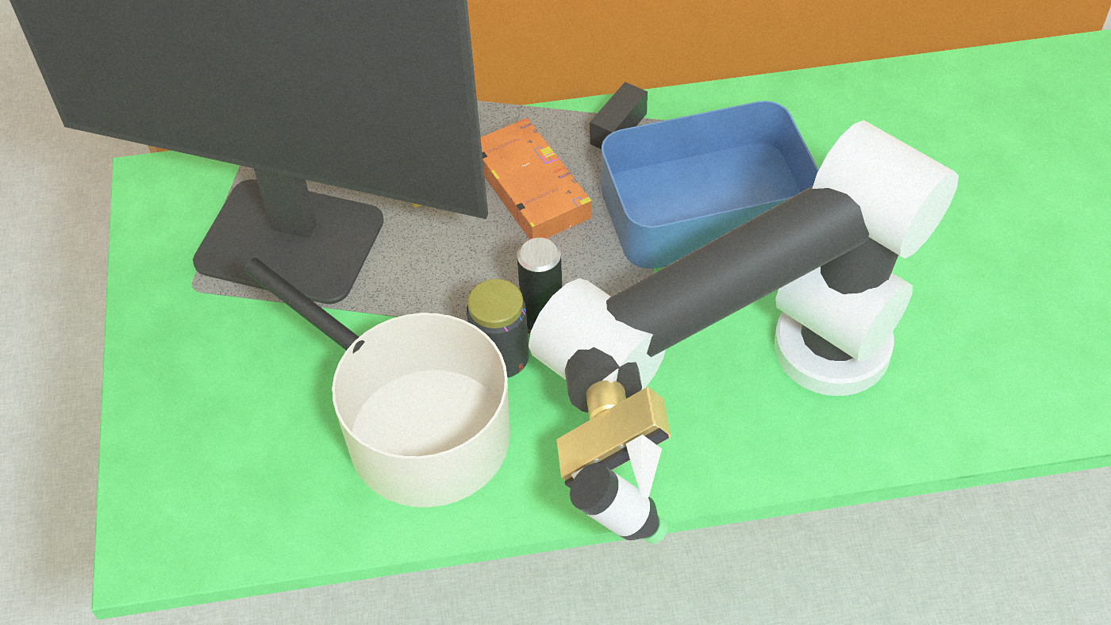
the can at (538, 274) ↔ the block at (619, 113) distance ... 0.4 m.
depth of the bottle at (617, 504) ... 1.4 m.
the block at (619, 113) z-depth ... 2.0 m.
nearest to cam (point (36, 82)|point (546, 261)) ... Point (546, 261).
